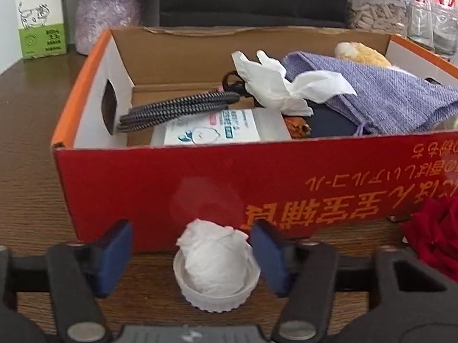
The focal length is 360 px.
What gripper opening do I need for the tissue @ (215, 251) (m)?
around 0.033 metres
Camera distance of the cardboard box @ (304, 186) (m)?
around 0.171 metres
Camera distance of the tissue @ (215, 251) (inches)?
around 6.2 inches
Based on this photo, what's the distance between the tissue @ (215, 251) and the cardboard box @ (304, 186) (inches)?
around 2.1 inches
